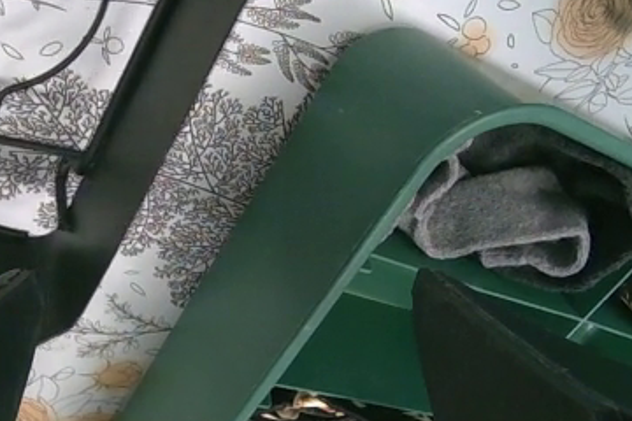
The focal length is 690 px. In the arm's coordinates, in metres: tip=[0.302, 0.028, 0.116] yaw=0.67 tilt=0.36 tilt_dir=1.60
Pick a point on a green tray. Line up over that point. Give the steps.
Green tray: at (302, 302)
Where the gripper would land: (160, 83)
Offset right in the image: about 0.029 m
Offset up in the image: about -0.038 m
Image right, in the arm's axes = (cos(yaw), sin(yaw)) = (cos(0.67), sin(0.67)) = (0.784, 0.621)
Image up, in the arm's axes = (-sin(yaw), cos(yaw)) = (-0.621, 0.784)
Move = offset right * image right + offset up * image up = 0.029 * (0.784, 0.621) + (-0.038) * (-0.621, 0.784) = (0.046, -0.012) m
New position = tip + move = (0.302, 0.028) + (0.046, -0.012) = (0.348, 0.016) m
Distance to move = sqrt(0.046^2 + (-0.012)^2) = 0.048 m
Lined up to begin with (within 0.02 m)? 0.048 >= 0.02, so no
